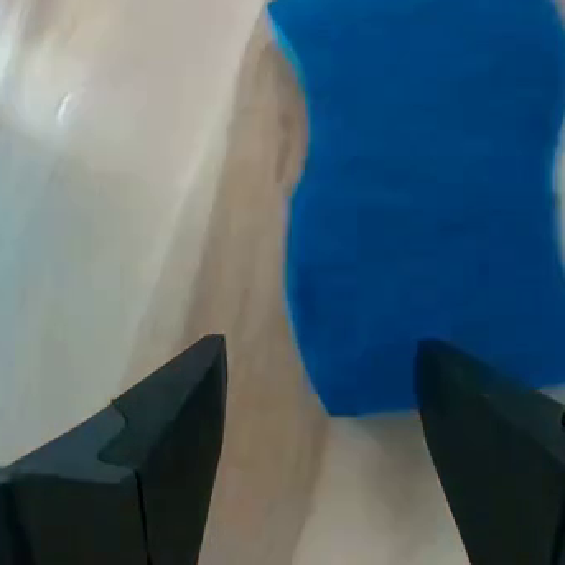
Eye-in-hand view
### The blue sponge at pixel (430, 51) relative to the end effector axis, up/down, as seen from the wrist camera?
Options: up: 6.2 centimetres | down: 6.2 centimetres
up: 6.2 centimetres

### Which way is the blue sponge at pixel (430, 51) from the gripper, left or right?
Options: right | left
right

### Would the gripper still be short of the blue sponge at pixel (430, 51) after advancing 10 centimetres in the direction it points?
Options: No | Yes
No

